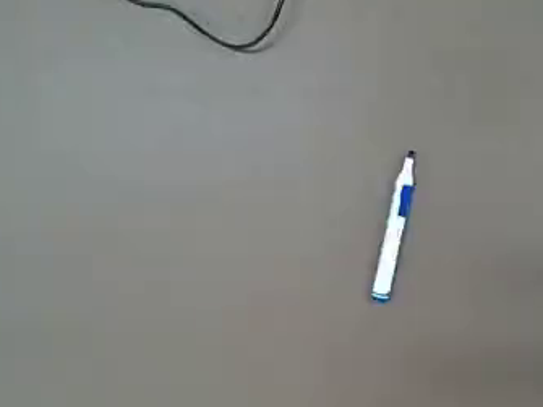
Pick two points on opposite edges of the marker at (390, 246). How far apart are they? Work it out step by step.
True size ~ 13.7 cm
Edges: (378, 302), (412, 152)
Size in pixels = sqrt((412 - 378)**2 + (302 - 152)**2) = 154 px
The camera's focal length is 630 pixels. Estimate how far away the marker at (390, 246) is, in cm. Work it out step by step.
Distance = focal length * true size / size in pixels = 630 * 13.7 / 154 = 56.0 cm
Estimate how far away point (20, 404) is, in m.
0.62
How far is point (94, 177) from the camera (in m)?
0.58
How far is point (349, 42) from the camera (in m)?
0.55
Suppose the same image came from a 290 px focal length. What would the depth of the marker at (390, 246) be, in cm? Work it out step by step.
Distance = focal length * true size / size in pixels = 290 * 13.7 / 154 = 25.8 cm
